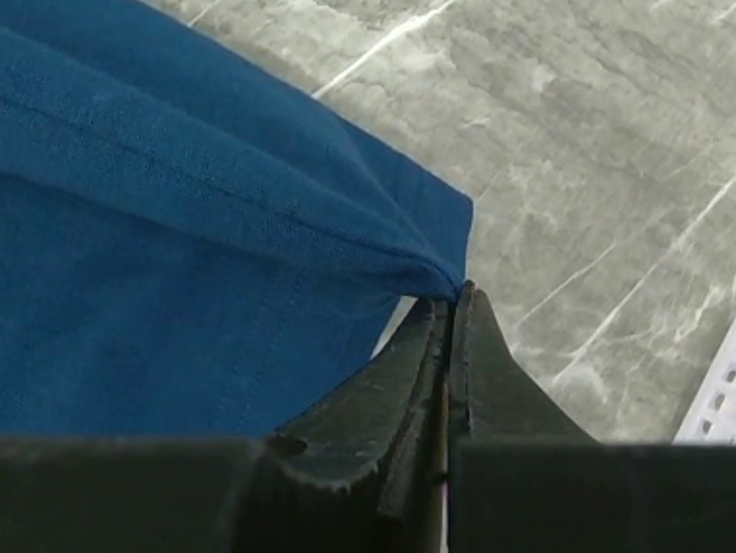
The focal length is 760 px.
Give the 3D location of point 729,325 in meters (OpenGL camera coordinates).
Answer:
(0.132, -0.019, -0.265)

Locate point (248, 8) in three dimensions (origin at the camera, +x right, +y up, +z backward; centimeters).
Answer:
(-3.0, 6.7, -19.1)

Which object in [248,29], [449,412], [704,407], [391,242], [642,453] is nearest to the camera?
[642,453]

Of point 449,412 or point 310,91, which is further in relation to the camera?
point 310,91

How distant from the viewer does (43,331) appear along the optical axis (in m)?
0.187

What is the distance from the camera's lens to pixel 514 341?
23.5 cm

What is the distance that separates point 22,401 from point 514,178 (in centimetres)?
13.9

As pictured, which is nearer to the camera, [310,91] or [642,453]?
[642,453]

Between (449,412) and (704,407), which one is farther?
(704,407)

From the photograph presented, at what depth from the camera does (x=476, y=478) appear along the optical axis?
0.033 meters

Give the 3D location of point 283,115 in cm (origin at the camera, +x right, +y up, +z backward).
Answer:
(-1.9, 3.8, -17.9)

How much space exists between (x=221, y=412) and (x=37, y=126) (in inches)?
3.20

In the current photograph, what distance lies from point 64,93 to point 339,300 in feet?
0.270

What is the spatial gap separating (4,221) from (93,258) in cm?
2.0

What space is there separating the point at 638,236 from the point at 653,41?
0.064 meters

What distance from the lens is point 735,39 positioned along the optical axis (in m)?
0.239

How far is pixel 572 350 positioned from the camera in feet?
0.798

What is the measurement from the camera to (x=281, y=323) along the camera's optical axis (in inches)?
8.01

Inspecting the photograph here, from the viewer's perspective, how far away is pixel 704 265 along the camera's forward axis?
25.4 centimetres

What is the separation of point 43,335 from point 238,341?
0.143ft

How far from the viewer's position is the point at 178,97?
0.572 feet

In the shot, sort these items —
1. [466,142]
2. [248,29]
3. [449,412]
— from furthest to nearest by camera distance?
[466,142] > [248,29] > [449,412]

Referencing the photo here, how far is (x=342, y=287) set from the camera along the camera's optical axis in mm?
206
